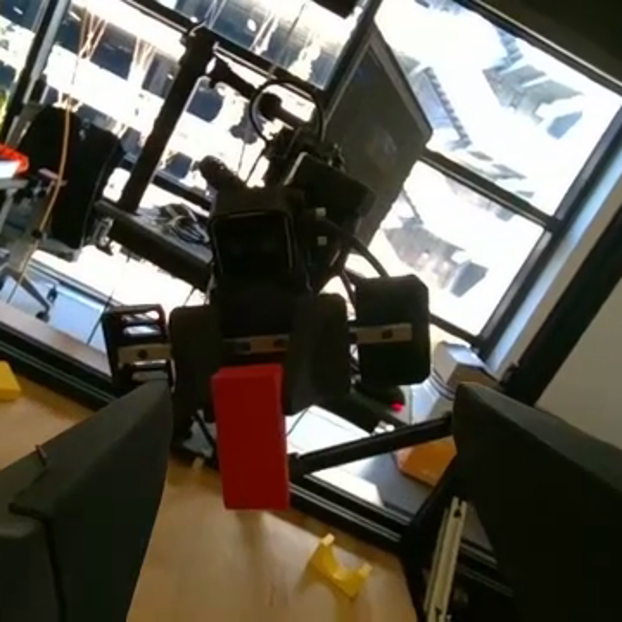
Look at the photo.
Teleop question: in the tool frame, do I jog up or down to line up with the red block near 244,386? down
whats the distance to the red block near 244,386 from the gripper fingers approximately 18.0 cm
